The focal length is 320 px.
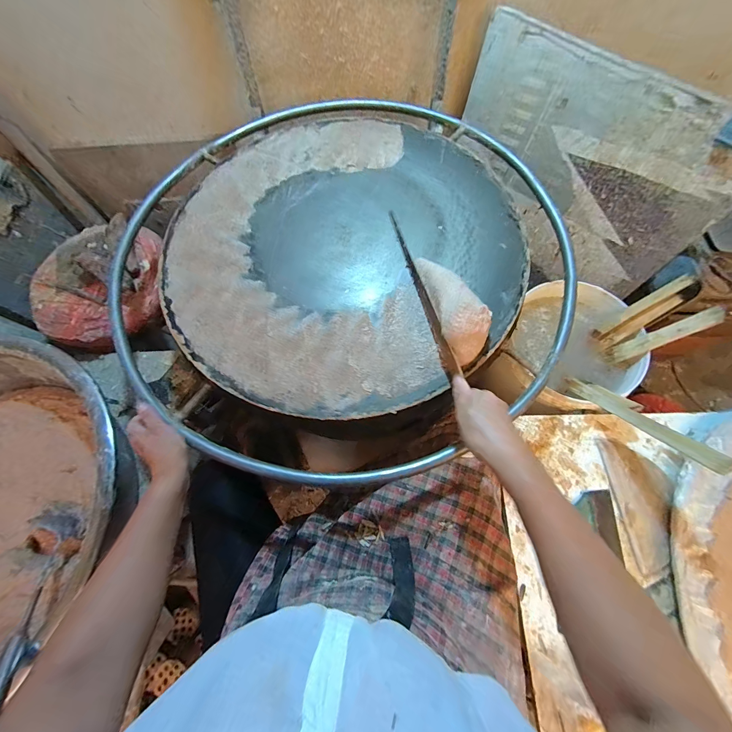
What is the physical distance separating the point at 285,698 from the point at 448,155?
80.2cm

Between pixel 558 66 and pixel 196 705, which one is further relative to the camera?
pixel 558 66

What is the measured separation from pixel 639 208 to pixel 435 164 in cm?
46.6

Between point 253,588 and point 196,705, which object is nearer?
point 196,705

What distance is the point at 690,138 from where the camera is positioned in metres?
0.588

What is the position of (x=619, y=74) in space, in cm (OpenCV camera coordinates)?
(47.9, -55.0, 60.7)

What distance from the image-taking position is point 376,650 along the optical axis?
25.2cm

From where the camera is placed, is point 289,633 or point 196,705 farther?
point 289,633

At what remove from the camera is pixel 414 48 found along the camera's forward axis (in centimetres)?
74.0

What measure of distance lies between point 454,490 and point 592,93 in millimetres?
817

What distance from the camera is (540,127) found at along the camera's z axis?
2.415ft

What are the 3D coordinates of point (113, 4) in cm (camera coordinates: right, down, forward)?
(-56.0, -80.2, 71.4)

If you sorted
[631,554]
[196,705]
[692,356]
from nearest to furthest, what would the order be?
[196,705] < [631,554] < [692,356]

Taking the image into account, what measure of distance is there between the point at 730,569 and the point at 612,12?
1099mm

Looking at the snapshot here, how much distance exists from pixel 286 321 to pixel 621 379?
70.5 centimetres

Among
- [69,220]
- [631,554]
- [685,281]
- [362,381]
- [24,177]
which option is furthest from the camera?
[69,220]

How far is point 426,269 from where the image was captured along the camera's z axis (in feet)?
1.650

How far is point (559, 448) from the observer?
2.022ft

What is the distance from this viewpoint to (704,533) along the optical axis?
52.6 cm

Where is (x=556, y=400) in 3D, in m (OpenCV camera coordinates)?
(0.390, 0.070, 0.659)

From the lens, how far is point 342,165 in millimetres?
640

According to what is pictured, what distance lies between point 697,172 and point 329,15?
80.5cm

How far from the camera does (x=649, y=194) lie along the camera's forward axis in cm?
67.5
